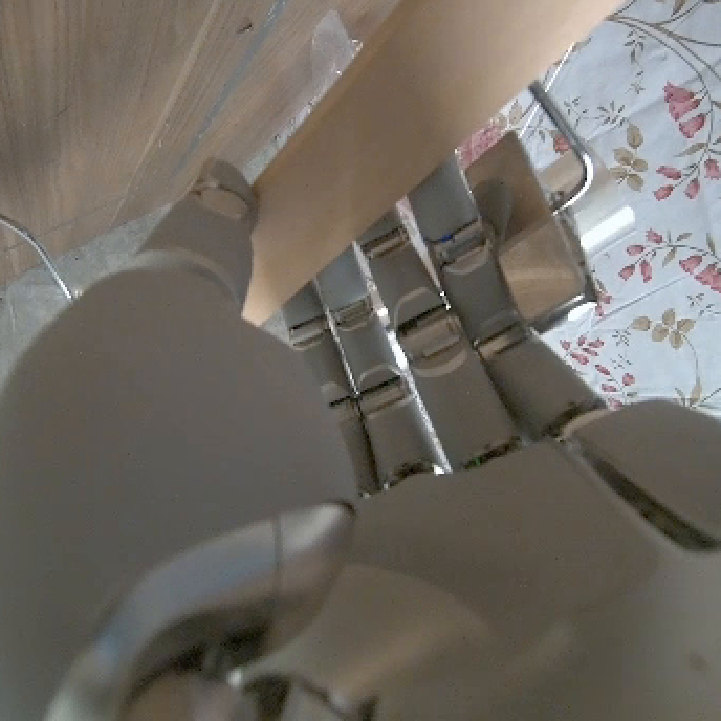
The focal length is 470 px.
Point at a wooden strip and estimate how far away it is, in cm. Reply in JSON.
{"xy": [483, 26], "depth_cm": 9.2}
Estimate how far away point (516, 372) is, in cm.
10.4
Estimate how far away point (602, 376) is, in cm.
72.5
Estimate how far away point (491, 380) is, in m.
0.11
